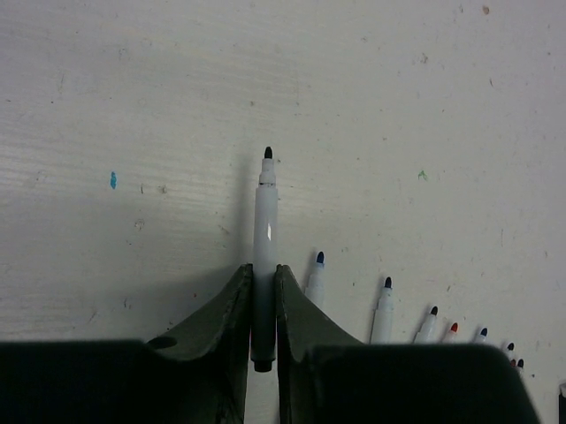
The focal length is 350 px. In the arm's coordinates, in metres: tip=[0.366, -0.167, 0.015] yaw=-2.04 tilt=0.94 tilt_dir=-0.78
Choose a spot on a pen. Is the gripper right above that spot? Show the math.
Pen: at (264, 202)
Spot straight below the gripper: (262, 269)
Error right in the picture ≈ -0.006 m
Error up in the picture ≈ 0.029 m
Picture right, in the arm's axes = (cos(yaw), sin(yaw)) = (cos(-2.04), sin(-2.04)) = (-0.452, -0.892)
Picture up, in the arm's axes = (-sin(yaw), cos(yaw)) = (0.892, -0.452)
Move = error right × picture right + error up × picture up = -0.006 × (-0.452, -0.892) + 0.029 × (0.892, -0.452) = (0.029, -0.008) m
Goal = tip + move = (0.366, -0.167) + (0.029, -0.008) = (0.395, -0.175) m
Length of the move = √(0.029² + (-0.008)²) = 0.030 m
Lined up (within 0.02 m)? 0.030 ≥ 0.02, so no
